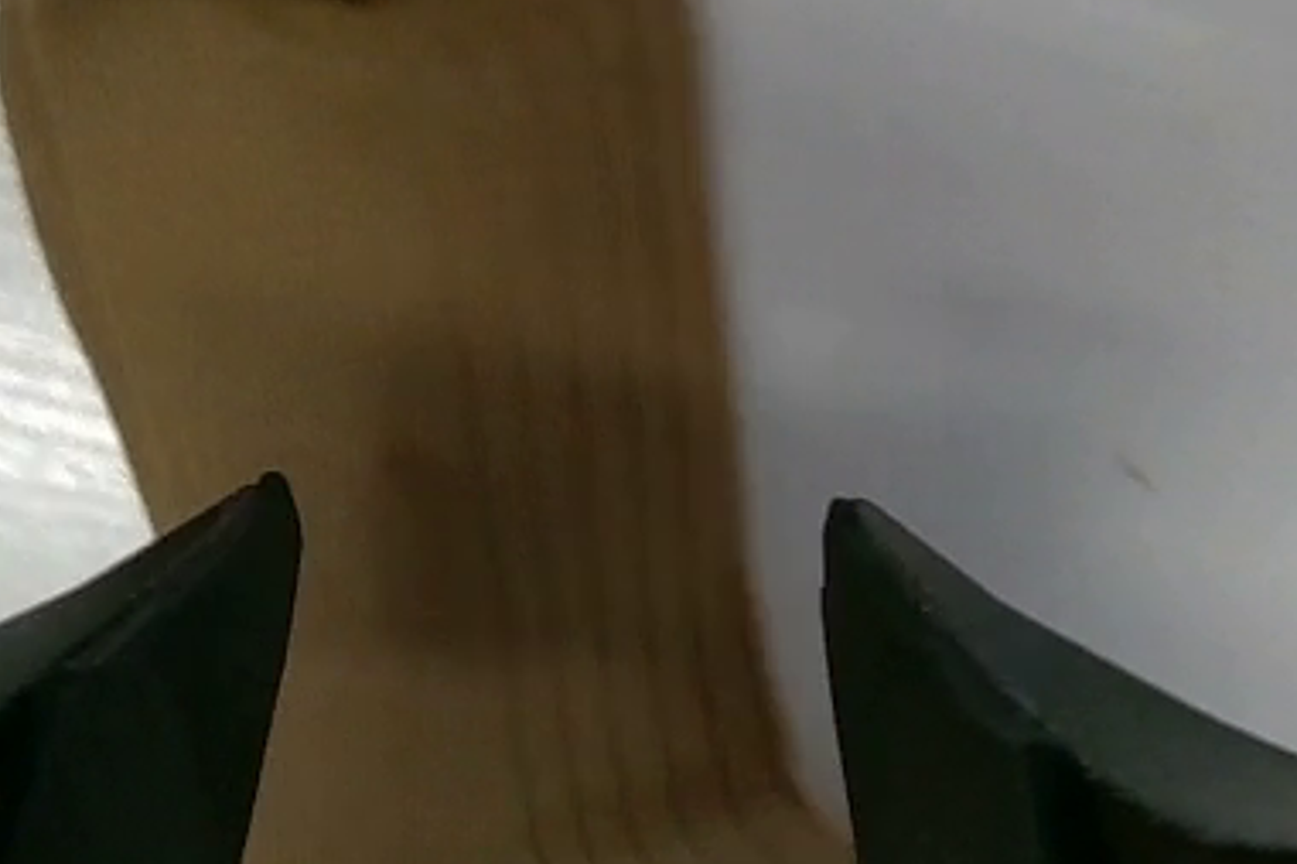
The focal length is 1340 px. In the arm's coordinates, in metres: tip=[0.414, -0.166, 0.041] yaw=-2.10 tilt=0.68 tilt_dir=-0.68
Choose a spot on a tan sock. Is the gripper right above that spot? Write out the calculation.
Tan sock: at (353, 83)
Where the gripper would land: (541, 454)
Offset right in the picture ≈ -0.023 m
Offset up in the picture ≈ 0.048 m
Picture right, in the arm's axes = (cos(yaw), sin(yaw)) = (cos(-2.10), sin(-2.10)) = (-0.505, -0.863)
Picture up, in the arm's axes = (-sin(yaw), cos(yaw)) = (0.863, -0.505)
Move = offset right × picture right + offset up × picture up = -0.023 × (-0.505, -0.863) + 0.048 × (0.863, -0.505) = (0.053, -0.004) m
New position = tip + move = (0.414, -0.166) + (0.053, -0.004) = (0.467, -0.170) m
Distance to move = √(0.053² + (-0.004)²) = 0.053 m
Lined up (within 0.02 m)? 0.053 ≥ 0.02, so no
